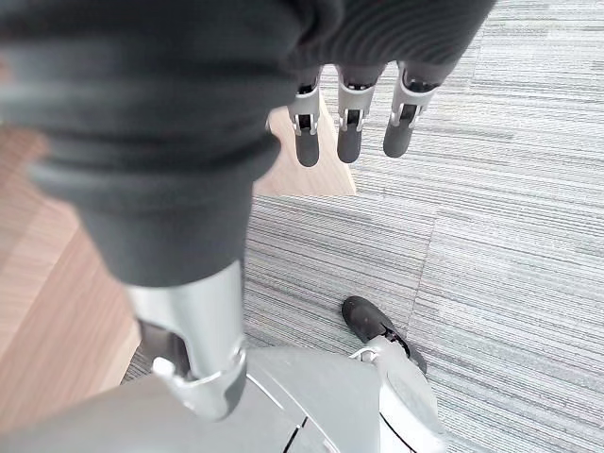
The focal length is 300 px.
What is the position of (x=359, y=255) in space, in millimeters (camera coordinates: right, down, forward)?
(135, 27, 567)

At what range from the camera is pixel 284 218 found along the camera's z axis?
617 mm

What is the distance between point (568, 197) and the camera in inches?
19.74

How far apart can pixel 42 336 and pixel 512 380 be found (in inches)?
29.21

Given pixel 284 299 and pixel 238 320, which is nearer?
pixel 238 320

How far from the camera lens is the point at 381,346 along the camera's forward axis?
1.177 ft

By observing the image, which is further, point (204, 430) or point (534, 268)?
point (534, 268)

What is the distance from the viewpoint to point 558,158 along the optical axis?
0.519m

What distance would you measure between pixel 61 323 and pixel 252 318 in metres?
0.321

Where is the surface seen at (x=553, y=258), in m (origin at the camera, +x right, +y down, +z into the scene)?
(0.433, 0.028, 0.487)

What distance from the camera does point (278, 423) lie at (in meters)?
0.111

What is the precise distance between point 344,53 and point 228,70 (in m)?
0.038

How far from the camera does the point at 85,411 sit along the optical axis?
0.280 ft

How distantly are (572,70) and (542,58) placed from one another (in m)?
0.057

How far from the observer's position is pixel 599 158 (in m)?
0.504

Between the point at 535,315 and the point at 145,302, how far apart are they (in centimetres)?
60.0

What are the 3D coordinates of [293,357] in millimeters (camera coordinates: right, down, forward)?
(3, 56, 143)

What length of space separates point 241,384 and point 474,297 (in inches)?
21.04

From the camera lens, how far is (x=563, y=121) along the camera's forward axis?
0.531 meters

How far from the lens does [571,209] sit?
0.496m

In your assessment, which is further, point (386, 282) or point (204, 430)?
point (386, 282)
